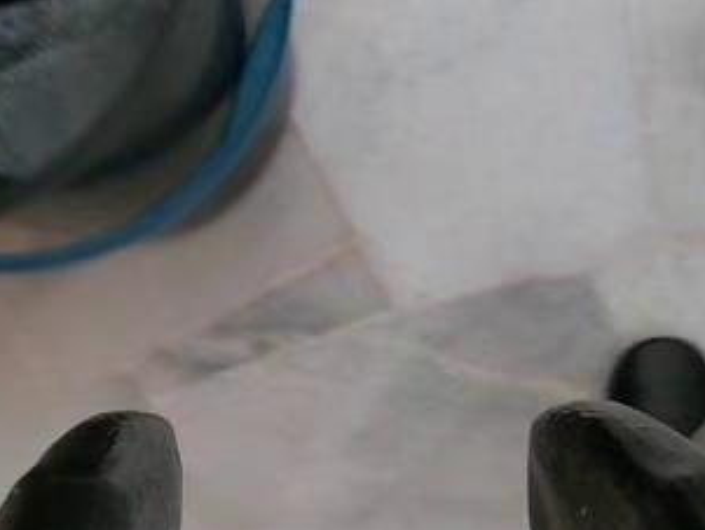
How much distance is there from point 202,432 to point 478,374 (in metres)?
0.201

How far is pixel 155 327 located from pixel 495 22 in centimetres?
31.8

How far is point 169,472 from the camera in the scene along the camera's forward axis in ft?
0.315

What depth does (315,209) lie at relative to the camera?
0.679m

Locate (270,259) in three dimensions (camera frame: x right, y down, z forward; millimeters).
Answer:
(-59, -4, 682)

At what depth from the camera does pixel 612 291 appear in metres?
0.638

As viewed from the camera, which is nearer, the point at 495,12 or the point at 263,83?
the point at 263,83

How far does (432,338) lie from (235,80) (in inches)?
8.92

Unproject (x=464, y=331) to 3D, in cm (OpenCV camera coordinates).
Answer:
(7.6, 4.6, 65.2)

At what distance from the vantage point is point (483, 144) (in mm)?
664

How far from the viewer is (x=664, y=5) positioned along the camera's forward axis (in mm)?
657

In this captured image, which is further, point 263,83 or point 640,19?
point 640,19

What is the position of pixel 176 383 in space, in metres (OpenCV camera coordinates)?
(-0.128, 0.086, 0.686)

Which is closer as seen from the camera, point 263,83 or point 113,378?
point 263,83

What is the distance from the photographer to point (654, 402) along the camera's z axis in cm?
59.7

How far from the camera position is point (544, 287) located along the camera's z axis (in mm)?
646

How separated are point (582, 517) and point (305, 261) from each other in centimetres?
59.1

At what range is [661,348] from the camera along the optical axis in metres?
0.617

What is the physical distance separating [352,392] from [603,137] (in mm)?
237

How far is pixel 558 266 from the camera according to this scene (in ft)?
2.118
